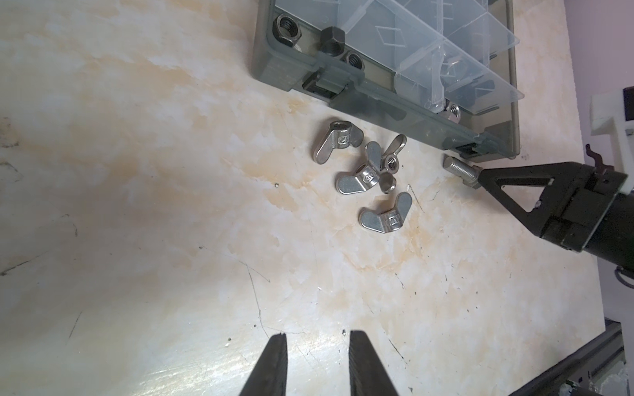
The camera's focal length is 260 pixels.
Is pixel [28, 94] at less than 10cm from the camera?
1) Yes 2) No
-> 2)
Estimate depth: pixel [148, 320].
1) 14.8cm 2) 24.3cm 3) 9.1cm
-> 1)
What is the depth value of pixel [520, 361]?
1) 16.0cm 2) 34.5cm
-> 2)
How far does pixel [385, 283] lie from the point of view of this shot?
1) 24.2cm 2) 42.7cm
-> 1)
